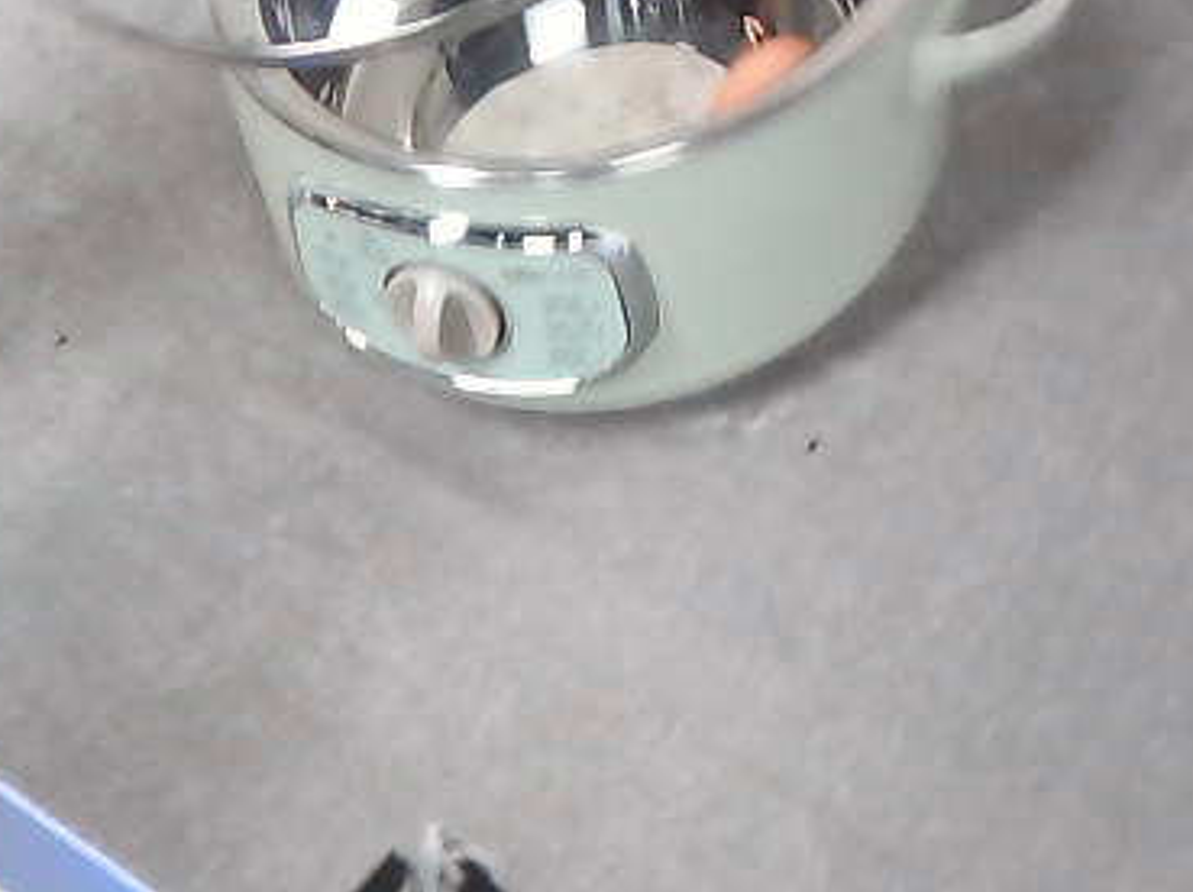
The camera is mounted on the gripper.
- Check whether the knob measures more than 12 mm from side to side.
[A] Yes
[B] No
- A
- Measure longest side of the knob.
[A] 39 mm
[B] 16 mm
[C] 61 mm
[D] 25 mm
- A
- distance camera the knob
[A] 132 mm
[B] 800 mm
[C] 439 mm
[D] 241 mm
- C
